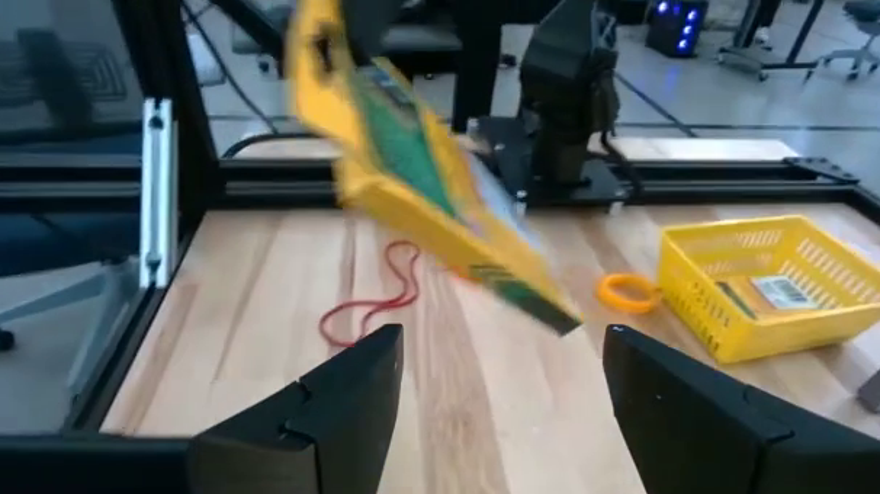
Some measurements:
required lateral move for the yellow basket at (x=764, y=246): right
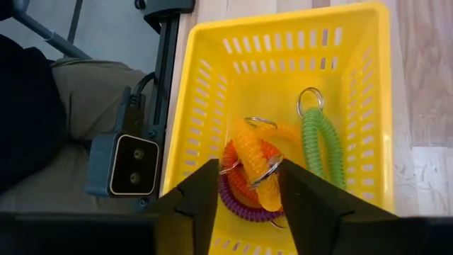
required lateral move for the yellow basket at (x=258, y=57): right
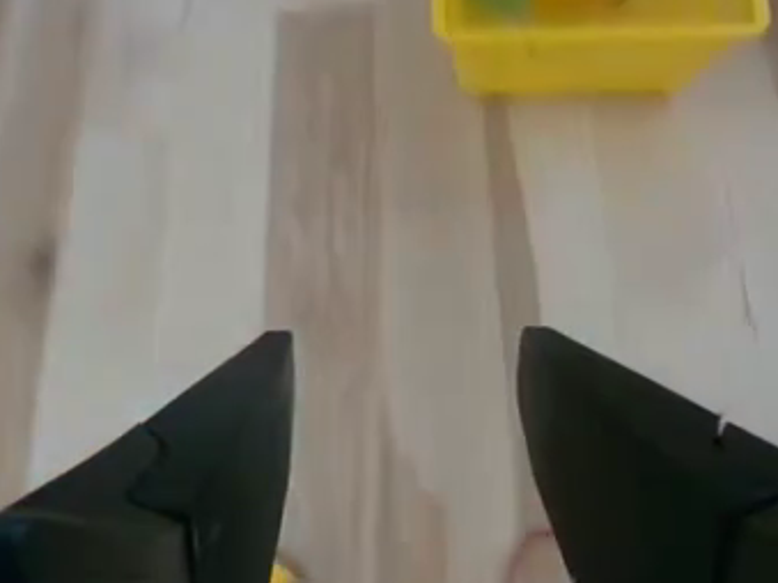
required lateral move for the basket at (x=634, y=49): right
